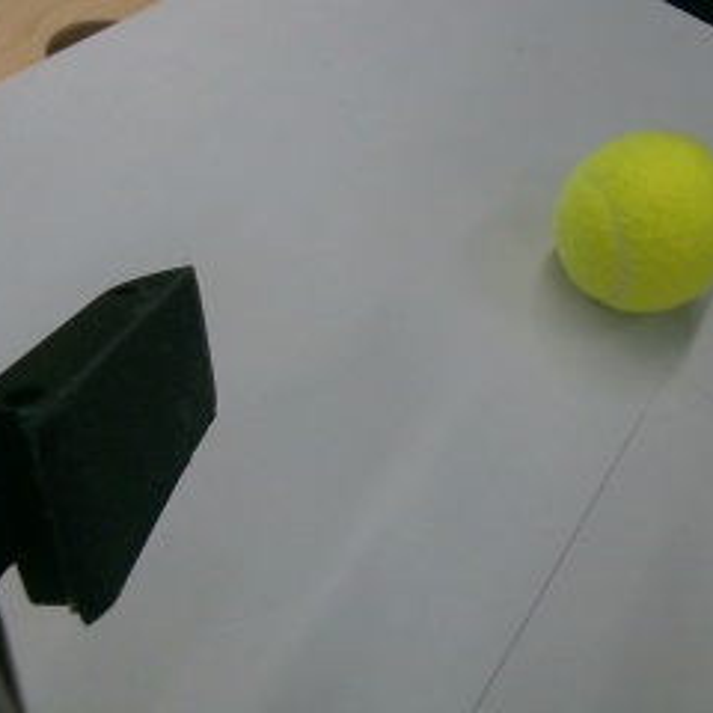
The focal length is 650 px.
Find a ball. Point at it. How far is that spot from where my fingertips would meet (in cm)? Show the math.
Where the fingertips would meet: at (473, 328), depth ≈ 10.8 cm
Ball: at (646, 221), depth ≈ 21.6 cm
Ahead = object depth − fingertip depth = 21.6 − 10.8 = 10.8 cm
Right of the fingertips ≈ 6.3 cm
Down from the fingertips ≈ -4.1 cm
Distance = √(ahead² + right² + down²) = √(10.8² + 6.3² + (-4.1)²) = 13.2 cm
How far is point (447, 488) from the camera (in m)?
0.21
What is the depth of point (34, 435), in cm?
6.2
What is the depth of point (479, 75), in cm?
33.0
